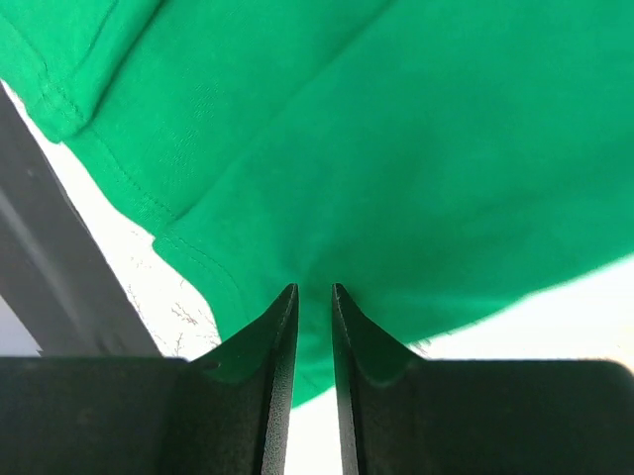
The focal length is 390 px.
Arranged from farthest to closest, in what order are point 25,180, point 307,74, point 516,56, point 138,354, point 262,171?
point 138,354 → point 25,180 → point 262,171 → point 307,74 → point 516,56

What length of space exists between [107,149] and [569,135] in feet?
0.573

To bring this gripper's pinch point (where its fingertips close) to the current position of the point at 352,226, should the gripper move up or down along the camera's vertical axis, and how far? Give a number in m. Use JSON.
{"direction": "up", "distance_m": 0.025}

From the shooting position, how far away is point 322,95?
0.126 meters

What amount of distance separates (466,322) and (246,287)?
95mm

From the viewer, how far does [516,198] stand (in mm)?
118

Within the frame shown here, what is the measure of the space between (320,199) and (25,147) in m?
0.153

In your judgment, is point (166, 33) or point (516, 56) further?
point (166, 33)

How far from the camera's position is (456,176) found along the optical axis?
123 millimetres

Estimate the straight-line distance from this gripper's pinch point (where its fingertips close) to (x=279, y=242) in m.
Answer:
0.026

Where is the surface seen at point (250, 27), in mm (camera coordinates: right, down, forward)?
(-22, -69, 124)

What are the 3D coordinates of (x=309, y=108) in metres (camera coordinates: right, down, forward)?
(-0.003, -0.045, 0.129)

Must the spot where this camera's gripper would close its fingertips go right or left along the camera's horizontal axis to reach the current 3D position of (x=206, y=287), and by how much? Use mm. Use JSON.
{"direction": "left", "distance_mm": 52}

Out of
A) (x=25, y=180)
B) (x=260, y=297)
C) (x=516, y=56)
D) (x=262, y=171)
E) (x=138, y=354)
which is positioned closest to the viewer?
(x=516, y=56)

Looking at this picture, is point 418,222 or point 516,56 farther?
point 418,222

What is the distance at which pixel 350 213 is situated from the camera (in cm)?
14.3

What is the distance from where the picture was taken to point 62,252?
0.221 metres

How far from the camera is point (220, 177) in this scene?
160 mm

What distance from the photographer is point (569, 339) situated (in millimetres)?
143

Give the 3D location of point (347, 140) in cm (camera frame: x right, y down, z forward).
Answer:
(1.0, -3.4, 13.1)

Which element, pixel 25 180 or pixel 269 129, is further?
pixel 25 180

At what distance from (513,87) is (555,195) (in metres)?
0.034

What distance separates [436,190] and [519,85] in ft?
0.123

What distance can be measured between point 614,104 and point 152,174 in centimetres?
16.5

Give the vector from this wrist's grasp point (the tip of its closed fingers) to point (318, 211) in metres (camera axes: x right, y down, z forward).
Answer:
(0.002, -0.031, -0.001)

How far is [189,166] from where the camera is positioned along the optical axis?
16.0cm

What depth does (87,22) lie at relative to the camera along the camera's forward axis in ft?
0.453
